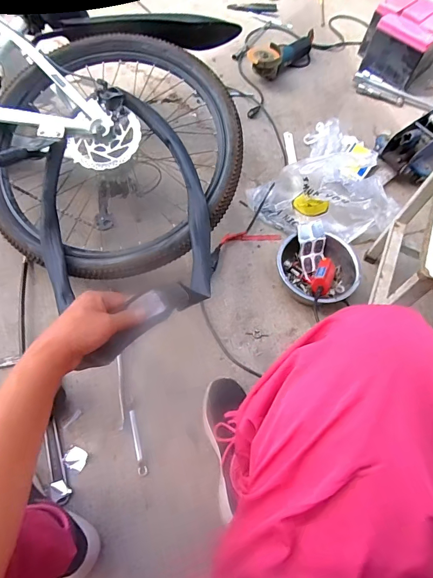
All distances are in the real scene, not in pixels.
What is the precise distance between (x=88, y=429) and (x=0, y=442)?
419 mm

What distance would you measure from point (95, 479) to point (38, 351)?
0.398 metres

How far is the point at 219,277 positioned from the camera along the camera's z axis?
2.894 ft

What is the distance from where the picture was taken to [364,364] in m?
0.293

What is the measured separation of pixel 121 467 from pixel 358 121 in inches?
45.96

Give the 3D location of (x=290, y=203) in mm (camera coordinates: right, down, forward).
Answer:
(186, -213, 954)

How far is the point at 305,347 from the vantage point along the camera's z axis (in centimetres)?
34.4

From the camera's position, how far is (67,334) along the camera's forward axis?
1.308 ft

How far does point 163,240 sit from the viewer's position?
78.7cm

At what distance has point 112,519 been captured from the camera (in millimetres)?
639

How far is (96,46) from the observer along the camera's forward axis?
3.006 ft

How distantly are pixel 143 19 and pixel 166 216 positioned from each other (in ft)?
1.607

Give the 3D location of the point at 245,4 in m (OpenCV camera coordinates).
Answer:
(0.113, -1.090, 1.455)

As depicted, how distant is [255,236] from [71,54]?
2.031ft

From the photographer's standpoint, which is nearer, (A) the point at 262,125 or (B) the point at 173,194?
(B) the point at 173,194

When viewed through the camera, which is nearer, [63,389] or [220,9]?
[63,389]

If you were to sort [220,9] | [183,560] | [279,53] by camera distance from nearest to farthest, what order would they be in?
[183,560], [279,53], [220,9]

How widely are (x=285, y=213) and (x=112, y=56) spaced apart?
0.553 metres

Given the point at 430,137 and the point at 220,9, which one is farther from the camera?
the point at 220,9

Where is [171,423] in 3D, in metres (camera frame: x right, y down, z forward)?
(-0.085, 0.255, 0.719)

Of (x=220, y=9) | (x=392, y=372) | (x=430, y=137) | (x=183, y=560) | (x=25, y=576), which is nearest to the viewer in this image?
(x=392, y=372)

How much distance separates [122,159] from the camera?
783 mm

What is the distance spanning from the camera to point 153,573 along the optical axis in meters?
0.607
